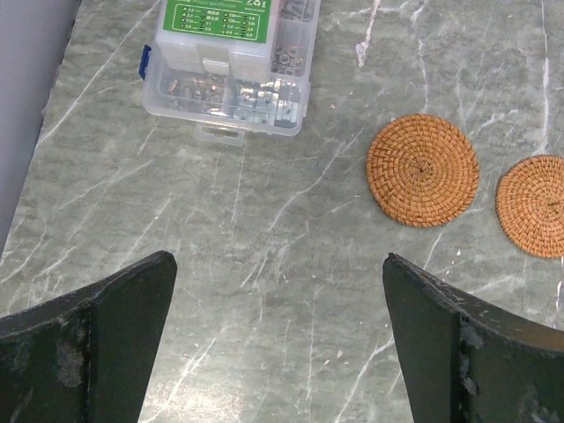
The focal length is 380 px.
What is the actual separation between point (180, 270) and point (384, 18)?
316 millimetres

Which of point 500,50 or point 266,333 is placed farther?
point 500,50

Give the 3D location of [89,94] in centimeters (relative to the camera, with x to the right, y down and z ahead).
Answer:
(-18.0, -10.9, 36.0)

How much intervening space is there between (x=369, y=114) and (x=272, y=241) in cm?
15.3

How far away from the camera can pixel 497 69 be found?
1.223 ft

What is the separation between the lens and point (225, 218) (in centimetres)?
34.8

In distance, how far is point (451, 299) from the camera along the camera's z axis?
0.094m

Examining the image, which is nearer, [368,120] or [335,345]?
[335,345]

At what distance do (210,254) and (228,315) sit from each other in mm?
56

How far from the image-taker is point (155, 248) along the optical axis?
1.128ft

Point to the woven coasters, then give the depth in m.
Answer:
(422, 170), 0.353 m

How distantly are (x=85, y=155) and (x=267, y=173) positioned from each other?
0.553ft

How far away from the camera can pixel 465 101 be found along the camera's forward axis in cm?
36.8

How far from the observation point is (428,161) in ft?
1.161

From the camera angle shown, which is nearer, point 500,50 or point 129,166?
point 129,166

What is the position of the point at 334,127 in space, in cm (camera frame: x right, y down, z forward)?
(5.0, -8.0, 36.2)

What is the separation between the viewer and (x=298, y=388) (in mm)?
331

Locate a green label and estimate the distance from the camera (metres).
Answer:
(217,19), 0.279 metres

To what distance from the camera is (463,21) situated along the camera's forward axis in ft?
1.242
